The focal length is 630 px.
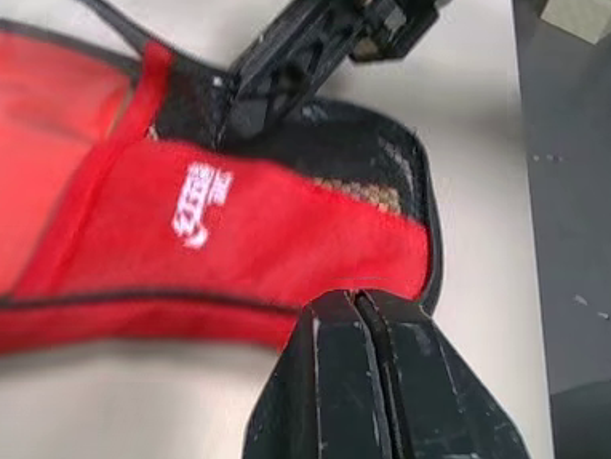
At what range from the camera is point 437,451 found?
0.061m

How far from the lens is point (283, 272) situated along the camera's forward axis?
201mm

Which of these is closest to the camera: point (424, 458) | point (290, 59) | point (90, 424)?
point (424, 458)

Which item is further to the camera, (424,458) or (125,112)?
(125,112)

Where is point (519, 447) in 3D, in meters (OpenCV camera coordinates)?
(0.022, 0.022, 0.064)

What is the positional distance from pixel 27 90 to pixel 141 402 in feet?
0.435

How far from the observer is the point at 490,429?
0.213 feet

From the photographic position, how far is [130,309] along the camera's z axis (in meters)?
0.183

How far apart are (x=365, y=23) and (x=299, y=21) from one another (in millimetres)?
28

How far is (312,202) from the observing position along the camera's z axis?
21.7 cm

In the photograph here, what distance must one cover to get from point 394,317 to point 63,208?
0.150m

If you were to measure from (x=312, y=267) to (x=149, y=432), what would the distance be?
70 millimetres

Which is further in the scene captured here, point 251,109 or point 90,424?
point 251,109

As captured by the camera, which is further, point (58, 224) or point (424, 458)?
point (58, 224)

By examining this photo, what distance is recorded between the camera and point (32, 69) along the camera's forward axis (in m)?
0.246

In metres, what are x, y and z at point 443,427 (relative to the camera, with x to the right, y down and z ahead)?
(0.014, 0.020, 0.064)

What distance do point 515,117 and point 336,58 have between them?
0.378 ft

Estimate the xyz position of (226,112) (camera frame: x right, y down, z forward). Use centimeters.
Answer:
(-3.0, -4.3, 23.9)

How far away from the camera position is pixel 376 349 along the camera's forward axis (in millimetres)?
75

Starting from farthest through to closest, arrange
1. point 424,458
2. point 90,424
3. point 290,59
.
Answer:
point 290,59 > point 90,424 > point 424,458

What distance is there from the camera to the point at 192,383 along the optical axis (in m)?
0.184

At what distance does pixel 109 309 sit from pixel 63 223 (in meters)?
0.035

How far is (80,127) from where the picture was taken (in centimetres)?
23.4
